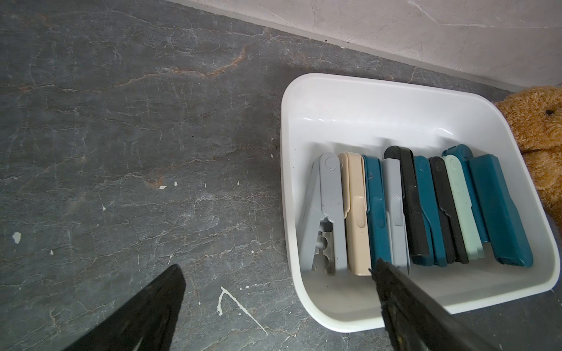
Operator: Is the white storage box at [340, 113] right of the gripper or left of it?
Robot: right
Operator: how far in front of the tool tip is the white storage box, along the approach
In millimetres, please. Number only.
Robot: 236
